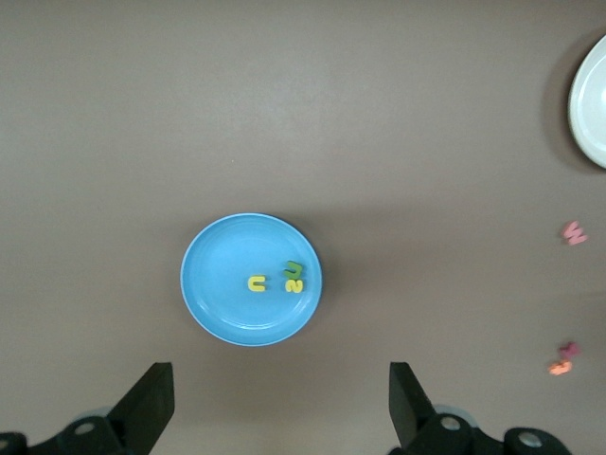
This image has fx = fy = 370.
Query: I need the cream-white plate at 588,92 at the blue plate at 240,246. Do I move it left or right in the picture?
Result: left
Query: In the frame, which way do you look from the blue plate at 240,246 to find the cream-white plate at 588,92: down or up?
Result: up
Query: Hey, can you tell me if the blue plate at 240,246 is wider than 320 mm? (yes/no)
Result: no
